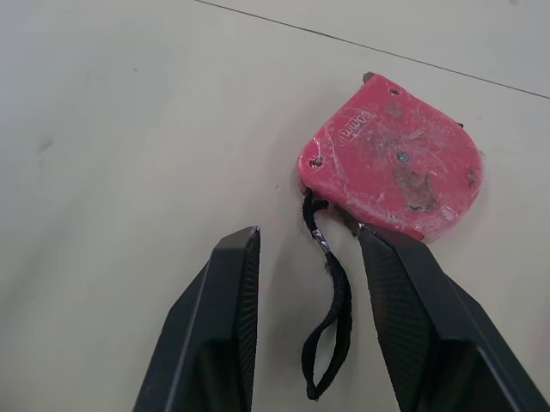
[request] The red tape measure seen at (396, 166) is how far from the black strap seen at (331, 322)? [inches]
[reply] 2.4 in or so.
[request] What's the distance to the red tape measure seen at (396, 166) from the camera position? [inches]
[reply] Estimated at 4.8 in.
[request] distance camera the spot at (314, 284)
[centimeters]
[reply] I'd estimate 11.6 cm.
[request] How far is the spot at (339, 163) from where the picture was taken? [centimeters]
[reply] The spot at (339, 163) sits about 12.3 cm away.
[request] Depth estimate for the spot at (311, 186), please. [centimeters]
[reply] Depth: 12.2 cm.
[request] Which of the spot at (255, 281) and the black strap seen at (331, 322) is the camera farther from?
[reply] The black strap seen at (331, 322), it's more distant.
